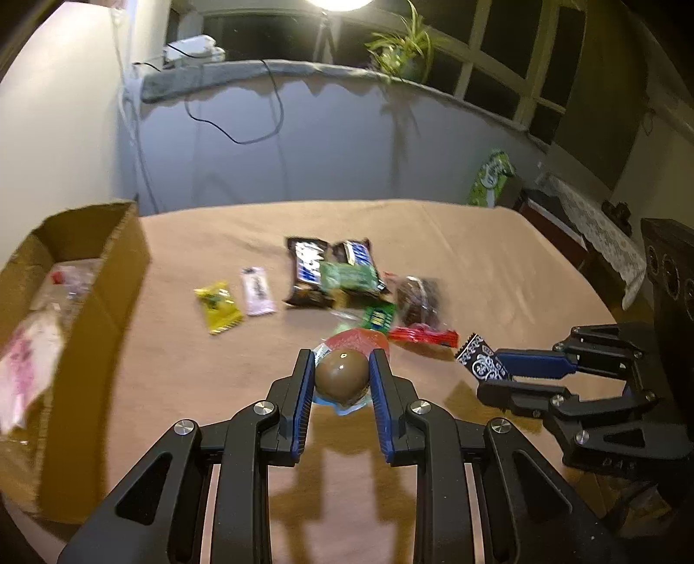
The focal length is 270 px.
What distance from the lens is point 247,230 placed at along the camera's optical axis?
26.6 cm

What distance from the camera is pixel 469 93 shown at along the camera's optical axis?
1264 millimetres

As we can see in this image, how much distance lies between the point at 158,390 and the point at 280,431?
0.124 metres

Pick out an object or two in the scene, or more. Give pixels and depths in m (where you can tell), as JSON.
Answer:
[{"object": "brown chocolate egg", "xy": [343, 381], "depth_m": 0.108}, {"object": "cardboard box", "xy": [93, 278]}]

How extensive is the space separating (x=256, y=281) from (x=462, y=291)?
7.87 inches

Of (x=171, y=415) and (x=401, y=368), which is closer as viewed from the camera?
(x=171, y=415)

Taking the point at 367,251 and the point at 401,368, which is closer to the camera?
the point at 401,368

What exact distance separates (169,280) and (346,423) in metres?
0.187

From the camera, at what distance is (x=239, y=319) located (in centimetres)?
18.9

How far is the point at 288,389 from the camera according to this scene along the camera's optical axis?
0.292 ft

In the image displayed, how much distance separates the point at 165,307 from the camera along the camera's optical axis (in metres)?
0.183

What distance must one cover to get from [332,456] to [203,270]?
185 millimetres

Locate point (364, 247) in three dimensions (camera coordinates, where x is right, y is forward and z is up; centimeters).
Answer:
(2.2, 25.3, 3.8)

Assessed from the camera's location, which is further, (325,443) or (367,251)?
(367,251)

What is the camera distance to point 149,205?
583 mm

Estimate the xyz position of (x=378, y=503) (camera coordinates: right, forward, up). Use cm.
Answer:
(2.1, 11.4, -12.4)

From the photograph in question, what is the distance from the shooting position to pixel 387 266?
26.3 centimetres

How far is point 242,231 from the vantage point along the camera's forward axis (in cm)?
26.4
